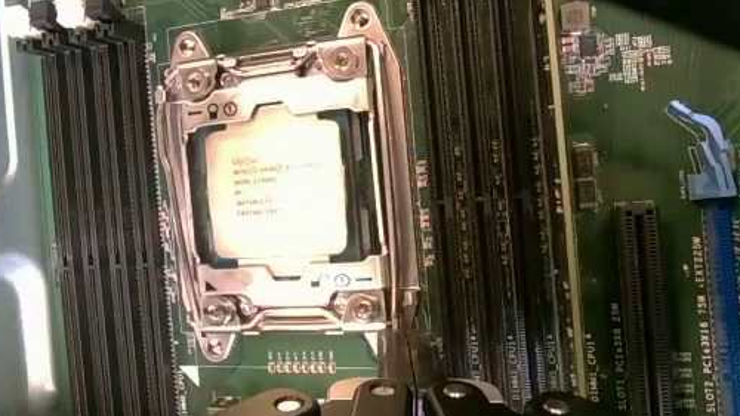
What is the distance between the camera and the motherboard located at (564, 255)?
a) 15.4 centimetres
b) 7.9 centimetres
a) 15.4 centimetres
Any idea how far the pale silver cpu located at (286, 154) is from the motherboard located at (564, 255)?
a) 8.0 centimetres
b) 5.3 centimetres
a) 8.0 centimetres
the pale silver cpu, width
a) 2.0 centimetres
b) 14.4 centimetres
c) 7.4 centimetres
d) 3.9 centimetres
c) 7.4 centimetres
